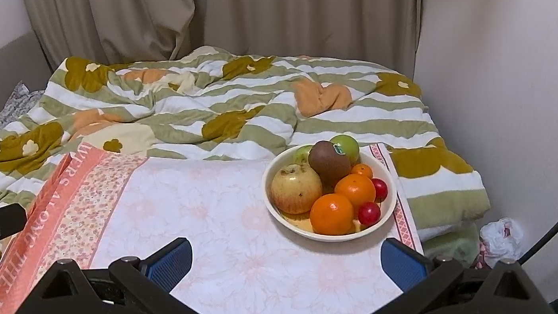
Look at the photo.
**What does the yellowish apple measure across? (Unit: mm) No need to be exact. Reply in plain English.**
I'd estimate 73 mm.

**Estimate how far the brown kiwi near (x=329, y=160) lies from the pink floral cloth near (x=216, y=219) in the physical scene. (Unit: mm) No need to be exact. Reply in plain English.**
Just about 185 mm.

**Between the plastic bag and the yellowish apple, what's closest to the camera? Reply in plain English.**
That would be the yellowish apple.

